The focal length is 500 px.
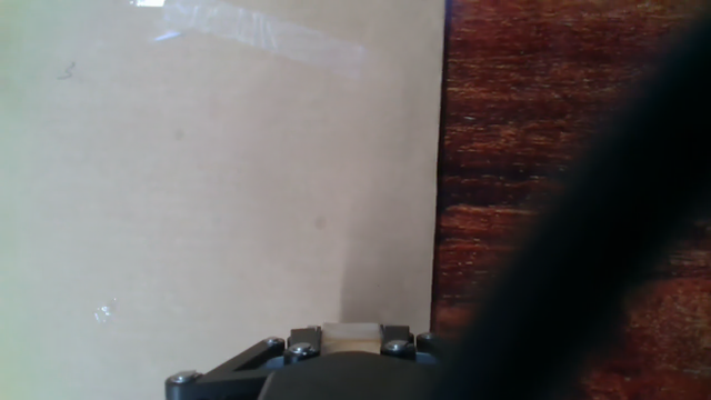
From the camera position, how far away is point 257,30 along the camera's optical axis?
283mm

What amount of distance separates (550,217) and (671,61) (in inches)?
4.43

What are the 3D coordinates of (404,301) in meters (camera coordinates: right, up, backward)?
(0.027, -0.061, -0.289)

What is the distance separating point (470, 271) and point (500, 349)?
0.05 meters

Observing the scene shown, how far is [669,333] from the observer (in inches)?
11.57

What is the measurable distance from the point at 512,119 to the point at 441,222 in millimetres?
73

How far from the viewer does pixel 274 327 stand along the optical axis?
0.29 meters

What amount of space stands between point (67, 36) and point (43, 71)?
2.4 centimetres

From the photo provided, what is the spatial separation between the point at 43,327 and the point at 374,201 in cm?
20.4

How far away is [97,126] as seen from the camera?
28.6 cm

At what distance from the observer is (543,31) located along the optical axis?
29.0 cm

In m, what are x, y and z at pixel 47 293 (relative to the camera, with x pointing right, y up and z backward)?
(-0.179, -0.056, -0.289)

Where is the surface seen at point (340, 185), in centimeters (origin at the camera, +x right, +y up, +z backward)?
(-1.0, 0.6, -28.6)

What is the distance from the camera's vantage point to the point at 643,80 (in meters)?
0.29

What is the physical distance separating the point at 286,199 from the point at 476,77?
0.427 ft

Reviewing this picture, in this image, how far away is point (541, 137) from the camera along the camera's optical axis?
0.29m

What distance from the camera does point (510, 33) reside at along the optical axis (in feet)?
0.95

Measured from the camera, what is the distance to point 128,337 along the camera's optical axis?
0.29 metres
